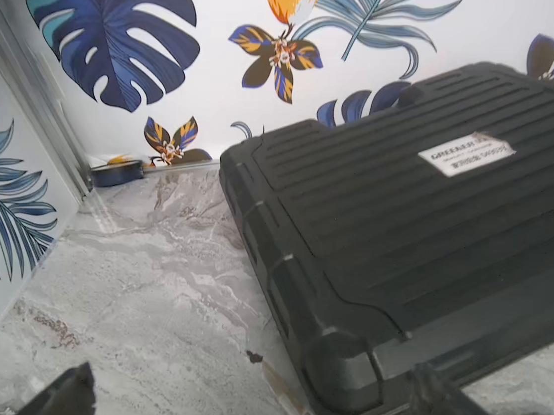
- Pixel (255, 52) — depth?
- 46.0 cm.
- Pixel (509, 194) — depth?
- 25.4 cm.
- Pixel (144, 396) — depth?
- 25.7 cm.
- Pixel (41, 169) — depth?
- 42.5 cm.
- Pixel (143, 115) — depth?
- 52.4 cm.
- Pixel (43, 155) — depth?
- 43.0 cm.
